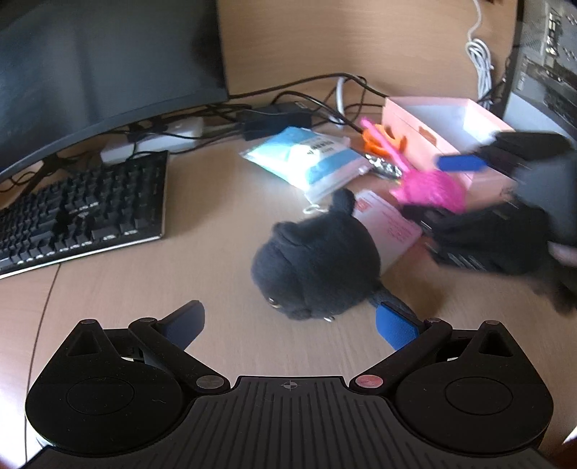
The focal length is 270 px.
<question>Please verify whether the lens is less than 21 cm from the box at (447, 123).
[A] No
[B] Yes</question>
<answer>[A] No</answer>
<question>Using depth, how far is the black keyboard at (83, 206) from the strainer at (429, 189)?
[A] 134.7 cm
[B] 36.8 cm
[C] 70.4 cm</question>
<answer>[B] 36.8 cm</answer>
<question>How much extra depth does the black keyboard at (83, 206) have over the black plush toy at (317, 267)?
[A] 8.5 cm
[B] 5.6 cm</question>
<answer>[A] 8.5 cm</answer>
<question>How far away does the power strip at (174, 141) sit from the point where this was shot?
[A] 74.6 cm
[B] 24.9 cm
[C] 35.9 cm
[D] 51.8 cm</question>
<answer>[C] 35.9 cm</answer>
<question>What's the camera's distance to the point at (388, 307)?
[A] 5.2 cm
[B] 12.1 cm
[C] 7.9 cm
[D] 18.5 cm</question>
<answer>[B] 12.1 cm</answer>
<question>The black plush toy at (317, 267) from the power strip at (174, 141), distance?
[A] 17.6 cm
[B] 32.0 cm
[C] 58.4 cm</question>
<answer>[B] 32.0 cm</answer>
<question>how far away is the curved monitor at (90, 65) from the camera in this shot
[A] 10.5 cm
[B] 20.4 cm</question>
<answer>[B] 20.4 cm</answer>
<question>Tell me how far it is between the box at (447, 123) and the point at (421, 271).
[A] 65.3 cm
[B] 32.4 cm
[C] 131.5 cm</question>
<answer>[B] 32.4 cm</answer>
